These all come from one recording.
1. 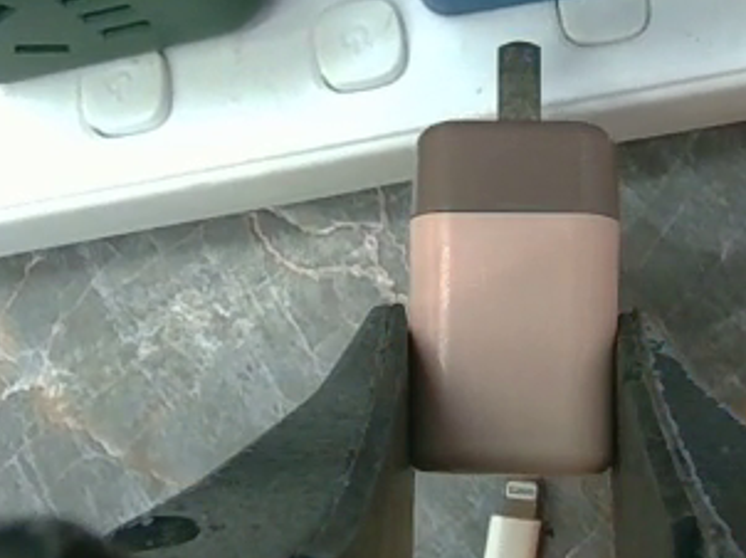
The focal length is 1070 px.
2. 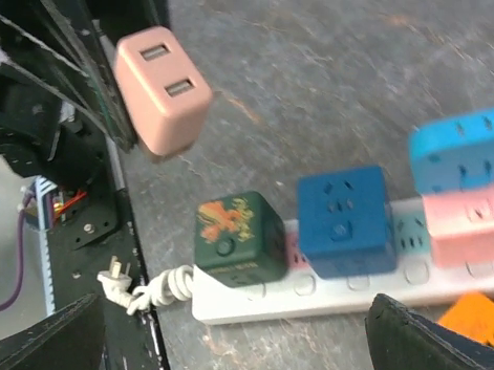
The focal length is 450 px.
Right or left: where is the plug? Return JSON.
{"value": "left"}
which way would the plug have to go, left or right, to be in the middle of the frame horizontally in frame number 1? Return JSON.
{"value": "left"}
